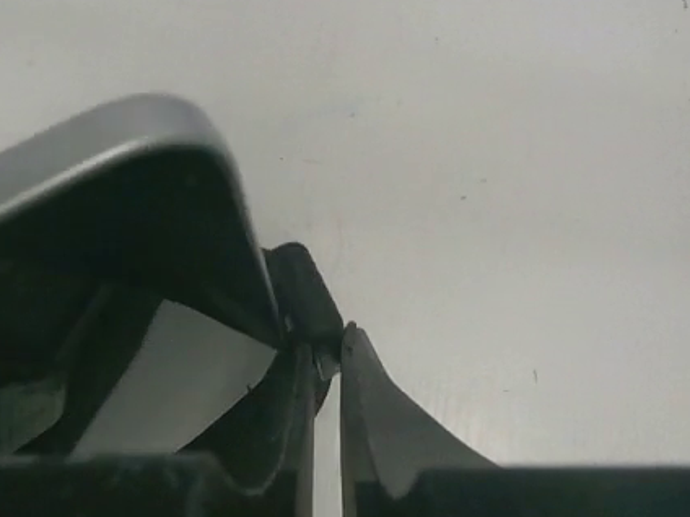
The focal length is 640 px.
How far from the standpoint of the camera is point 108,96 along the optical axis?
0.35m

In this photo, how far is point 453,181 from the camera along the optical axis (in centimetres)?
34.8

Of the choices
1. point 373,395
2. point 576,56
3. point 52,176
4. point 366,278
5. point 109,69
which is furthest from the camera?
point 576,56

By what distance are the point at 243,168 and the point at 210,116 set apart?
37mm

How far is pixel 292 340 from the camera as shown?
134 millimetres

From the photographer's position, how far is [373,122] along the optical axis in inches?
13.99

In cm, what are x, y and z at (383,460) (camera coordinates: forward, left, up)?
(7.5, -0.5, -2.4)

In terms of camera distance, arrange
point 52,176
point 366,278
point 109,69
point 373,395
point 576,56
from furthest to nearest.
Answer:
point 576,56, point 109,69, point 366,278, point 373,395, point 52,176

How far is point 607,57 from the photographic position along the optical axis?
37.8 cm

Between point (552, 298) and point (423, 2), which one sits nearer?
point (552, 298)

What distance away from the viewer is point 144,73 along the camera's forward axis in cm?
35.4

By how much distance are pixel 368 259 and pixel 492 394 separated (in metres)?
0.09

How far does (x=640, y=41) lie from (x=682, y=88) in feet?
0.12

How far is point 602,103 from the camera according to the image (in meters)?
0.37

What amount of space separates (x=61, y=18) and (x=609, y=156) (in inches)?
12.66

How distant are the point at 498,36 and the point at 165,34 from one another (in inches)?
7.64

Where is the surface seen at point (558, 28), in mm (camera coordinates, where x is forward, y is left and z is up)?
(382, -127, 137)

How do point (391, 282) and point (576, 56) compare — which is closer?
point (391, 282)

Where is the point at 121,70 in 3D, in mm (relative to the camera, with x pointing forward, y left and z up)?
(354, 126, 105)

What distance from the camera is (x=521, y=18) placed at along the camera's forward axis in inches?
15.03

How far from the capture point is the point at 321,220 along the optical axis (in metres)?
0.34

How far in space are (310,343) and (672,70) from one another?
13.51 inches
